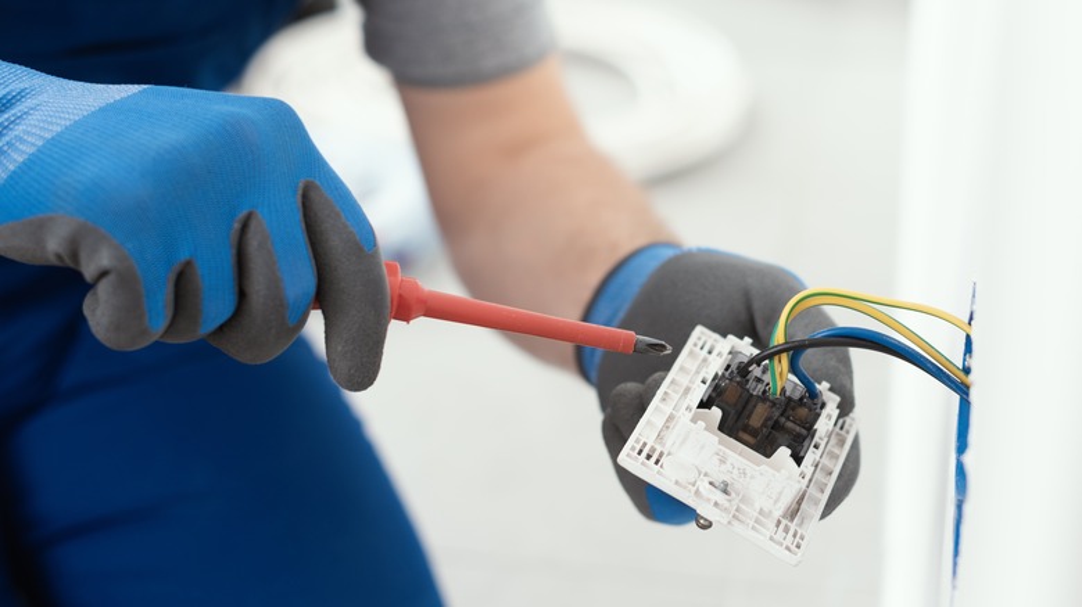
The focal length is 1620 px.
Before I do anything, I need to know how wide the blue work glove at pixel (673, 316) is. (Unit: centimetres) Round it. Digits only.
12
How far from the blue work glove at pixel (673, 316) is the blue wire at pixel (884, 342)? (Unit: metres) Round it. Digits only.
0.15
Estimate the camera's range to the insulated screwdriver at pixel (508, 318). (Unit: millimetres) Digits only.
645
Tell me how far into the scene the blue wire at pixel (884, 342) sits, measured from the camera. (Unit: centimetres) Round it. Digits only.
61
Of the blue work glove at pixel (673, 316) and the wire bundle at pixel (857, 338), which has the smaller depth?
wire bundle
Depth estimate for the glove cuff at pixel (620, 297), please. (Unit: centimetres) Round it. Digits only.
81
